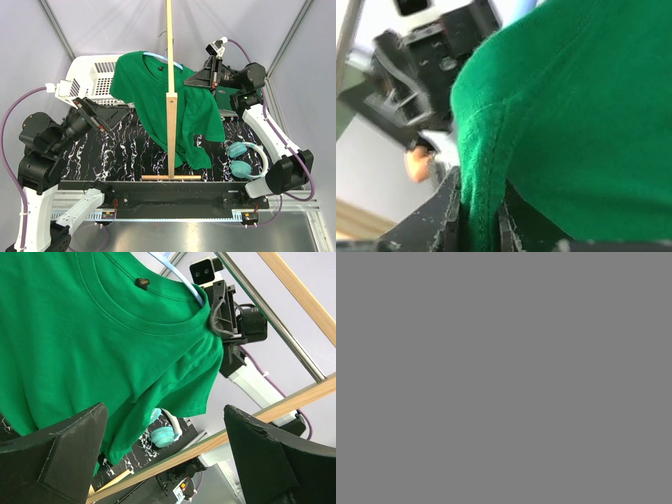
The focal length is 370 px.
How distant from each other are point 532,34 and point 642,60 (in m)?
0.07

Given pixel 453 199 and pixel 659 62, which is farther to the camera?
pixel 659 62

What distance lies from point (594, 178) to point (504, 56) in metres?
0.08

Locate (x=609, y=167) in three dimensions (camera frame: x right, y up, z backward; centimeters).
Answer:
(5.0, -2.0, -17.8)

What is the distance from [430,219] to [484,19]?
1.104 feet

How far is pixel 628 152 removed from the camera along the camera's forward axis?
7.17 inches

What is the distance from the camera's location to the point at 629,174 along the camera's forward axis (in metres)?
0.18

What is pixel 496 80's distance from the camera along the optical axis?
0.402 ft

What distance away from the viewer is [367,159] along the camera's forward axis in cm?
125.8

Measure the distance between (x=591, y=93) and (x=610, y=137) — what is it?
0.03 metres

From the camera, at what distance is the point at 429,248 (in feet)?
0.23

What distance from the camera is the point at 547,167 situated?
0.16 metres

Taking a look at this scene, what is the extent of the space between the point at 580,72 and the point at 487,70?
5.8 cm

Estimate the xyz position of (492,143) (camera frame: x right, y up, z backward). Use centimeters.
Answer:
(-0.4, -0.5, -11.2)

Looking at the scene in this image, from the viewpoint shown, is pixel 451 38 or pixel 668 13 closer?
pixel 668 13

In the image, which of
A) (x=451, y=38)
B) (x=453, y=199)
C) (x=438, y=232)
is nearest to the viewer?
(x=438, y=232)

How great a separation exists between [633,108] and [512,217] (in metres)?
0.11

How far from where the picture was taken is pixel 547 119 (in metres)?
0.16

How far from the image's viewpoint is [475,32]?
40.1 centimetres

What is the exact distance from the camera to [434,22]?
1.321ft

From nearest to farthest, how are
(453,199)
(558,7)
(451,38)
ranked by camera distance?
(453,199)
(558,7)
(451,38)

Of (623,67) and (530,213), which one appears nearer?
(530,213)

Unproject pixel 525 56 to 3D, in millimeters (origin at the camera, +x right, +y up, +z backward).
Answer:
(7, 24, -129)
